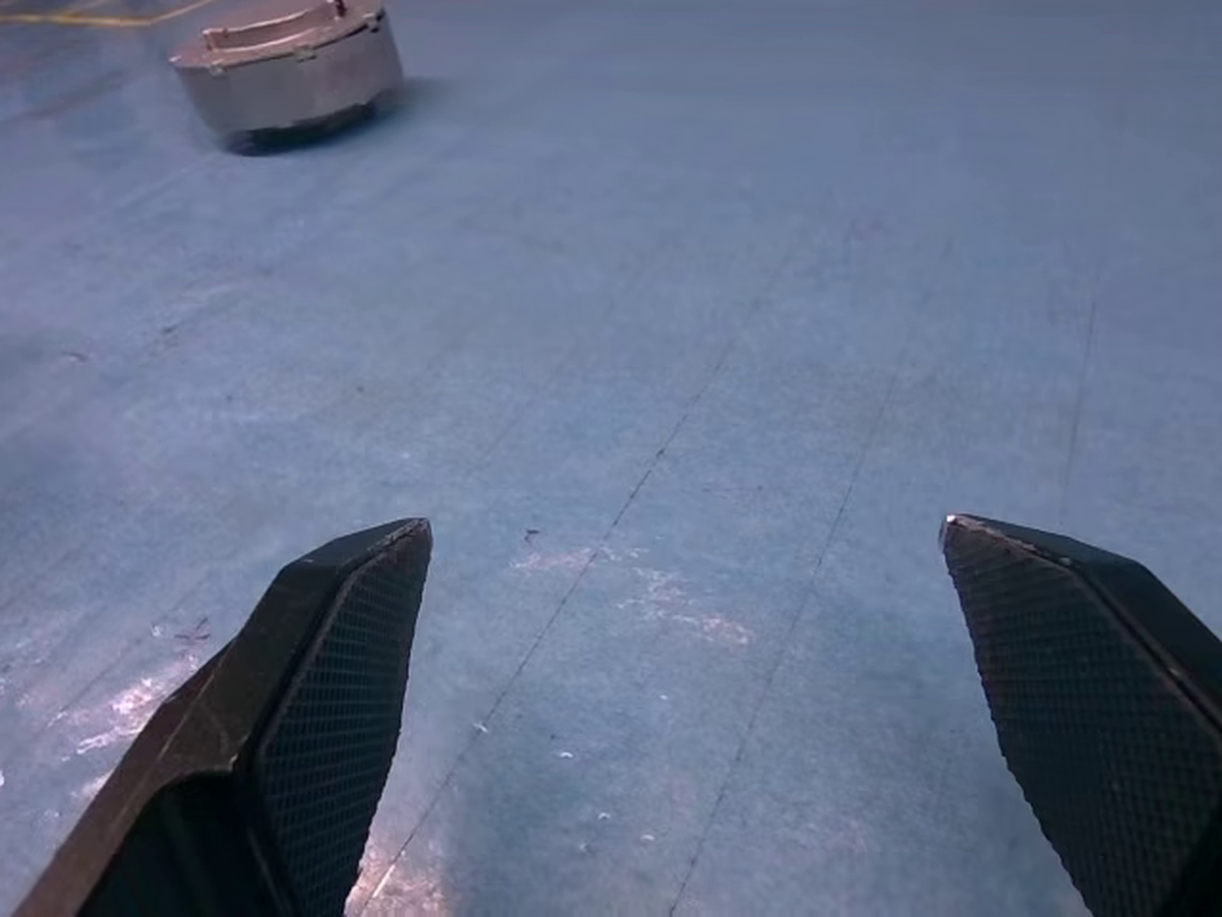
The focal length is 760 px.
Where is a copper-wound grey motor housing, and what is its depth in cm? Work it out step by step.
Pixel: (287, 65)
Opposite edges: (180, 77), (396, 50)
Size in the image = √((396 − 180)² + (77 − 50)²) = 218 px
Real size ≈ 8.9 cm
Depth = focal length × real size ÷ size in the image = 760 × 8.9 ÷ 218 = 31.0 cm
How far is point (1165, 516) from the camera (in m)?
0.133
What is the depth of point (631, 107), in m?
0.311
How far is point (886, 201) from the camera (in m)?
0.229
